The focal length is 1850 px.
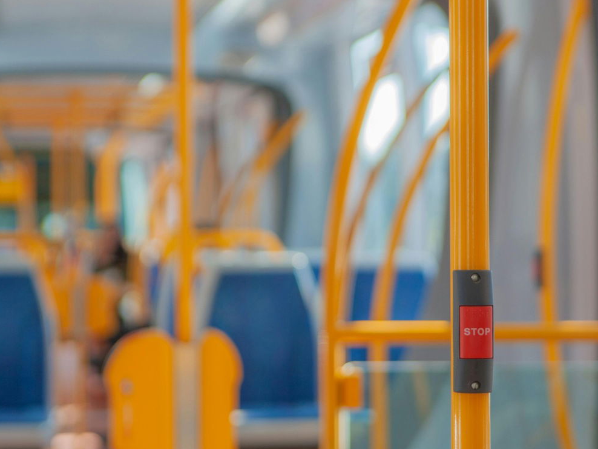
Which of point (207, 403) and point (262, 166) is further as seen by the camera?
point (262, 166)

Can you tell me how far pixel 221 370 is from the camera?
159 inches

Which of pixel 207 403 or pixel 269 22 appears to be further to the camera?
pixel 269 22

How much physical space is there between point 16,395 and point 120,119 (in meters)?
11.3

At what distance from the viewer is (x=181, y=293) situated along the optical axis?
384 centimetres

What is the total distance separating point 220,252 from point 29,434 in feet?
7.09

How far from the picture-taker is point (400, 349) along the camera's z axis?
7804 mm

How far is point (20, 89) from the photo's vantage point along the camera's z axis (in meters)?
14.5

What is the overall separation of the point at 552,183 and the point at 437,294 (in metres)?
1.56

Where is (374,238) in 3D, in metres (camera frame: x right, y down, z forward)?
(0.51, 0.09, 12.36)

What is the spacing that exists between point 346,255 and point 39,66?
325 inches

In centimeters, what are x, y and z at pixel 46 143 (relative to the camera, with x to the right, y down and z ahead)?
(-438, -139, 3200)

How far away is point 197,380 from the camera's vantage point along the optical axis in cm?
397

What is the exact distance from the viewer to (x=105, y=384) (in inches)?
512

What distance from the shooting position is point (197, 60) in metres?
12.4

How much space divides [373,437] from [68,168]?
2738cm

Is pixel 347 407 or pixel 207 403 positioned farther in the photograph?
pixel 207 403

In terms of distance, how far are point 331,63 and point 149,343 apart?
343 inches

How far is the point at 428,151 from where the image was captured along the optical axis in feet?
15.7

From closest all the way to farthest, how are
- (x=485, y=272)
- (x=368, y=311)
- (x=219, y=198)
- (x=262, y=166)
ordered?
(x=485, y=272) → (x=368, y=311) → (x=262, y=166) → (x=219, y=198)

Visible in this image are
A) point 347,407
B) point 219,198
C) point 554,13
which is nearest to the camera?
point 347,407

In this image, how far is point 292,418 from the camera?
6294 millimetres

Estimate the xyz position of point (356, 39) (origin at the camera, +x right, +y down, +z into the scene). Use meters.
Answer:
(0.38, -1.22, 12.13)
